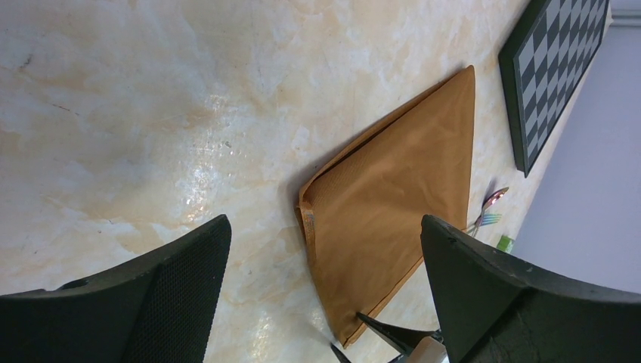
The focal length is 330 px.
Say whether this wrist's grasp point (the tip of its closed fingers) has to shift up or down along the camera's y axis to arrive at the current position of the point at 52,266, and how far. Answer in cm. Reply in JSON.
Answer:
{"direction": "down", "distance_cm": 2.0}

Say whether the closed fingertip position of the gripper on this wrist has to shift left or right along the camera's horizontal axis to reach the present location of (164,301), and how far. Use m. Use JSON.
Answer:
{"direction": "left", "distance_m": 0.044}

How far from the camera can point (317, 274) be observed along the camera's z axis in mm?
281

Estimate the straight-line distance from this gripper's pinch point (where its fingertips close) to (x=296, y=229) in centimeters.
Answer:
10.7

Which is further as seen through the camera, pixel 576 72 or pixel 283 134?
pixel 576 72

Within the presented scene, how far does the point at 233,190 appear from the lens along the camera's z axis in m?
0.201

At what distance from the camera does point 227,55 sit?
0.169 meters

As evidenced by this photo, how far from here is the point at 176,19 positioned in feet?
0.482

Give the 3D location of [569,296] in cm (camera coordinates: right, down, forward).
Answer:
(4.5, 2.1, 5.9)

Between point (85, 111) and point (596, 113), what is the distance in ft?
3.230

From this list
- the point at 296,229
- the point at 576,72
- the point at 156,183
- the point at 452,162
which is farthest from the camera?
the point at 576,72

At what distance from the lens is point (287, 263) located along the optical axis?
10.21 inches

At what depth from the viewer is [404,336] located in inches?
11.86

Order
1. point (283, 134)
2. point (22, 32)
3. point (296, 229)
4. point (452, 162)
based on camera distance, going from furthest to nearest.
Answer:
point (452, 162)
point (296, 229)
point (283, 134)
point (22, 32)

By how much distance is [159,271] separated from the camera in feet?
0.281

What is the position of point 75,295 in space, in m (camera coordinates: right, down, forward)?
(-0.047, 0.021, 0.060)

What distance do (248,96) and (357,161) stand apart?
0.105 m

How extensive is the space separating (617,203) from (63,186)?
98.2cm

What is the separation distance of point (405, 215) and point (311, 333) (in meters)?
0.153

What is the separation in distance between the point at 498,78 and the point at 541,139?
246mm

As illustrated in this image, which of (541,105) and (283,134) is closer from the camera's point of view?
(283,134)

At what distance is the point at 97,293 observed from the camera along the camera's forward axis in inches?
2.54

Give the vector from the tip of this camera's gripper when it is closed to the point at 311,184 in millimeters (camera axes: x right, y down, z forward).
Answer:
(-10, -17, 82)

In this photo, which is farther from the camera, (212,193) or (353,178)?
(353,178)

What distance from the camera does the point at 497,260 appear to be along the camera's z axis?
0.092m

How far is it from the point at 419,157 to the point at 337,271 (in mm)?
137

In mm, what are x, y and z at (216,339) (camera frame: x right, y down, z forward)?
(-79, 115, 236)
